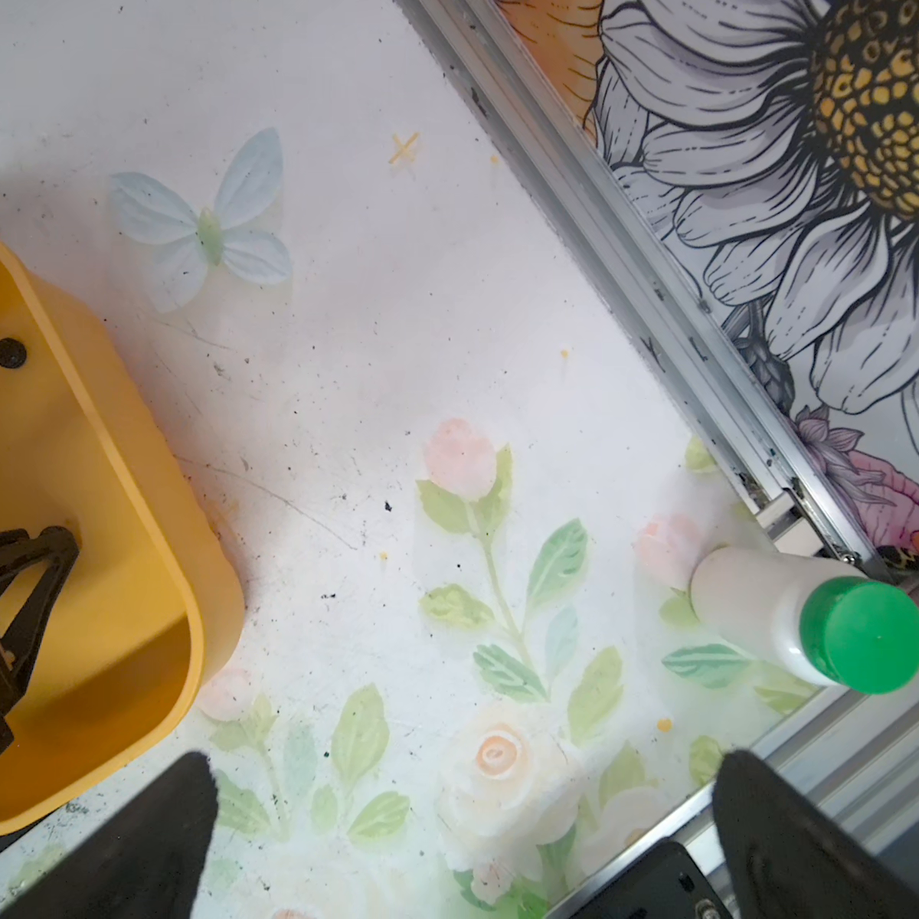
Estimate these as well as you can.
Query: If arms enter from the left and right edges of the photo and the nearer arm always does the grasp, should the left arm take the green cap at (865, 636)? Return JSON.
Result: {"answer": "no"}
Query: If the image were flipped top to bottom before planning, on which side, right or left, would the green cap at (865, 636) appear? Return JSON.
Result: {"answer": "right"}
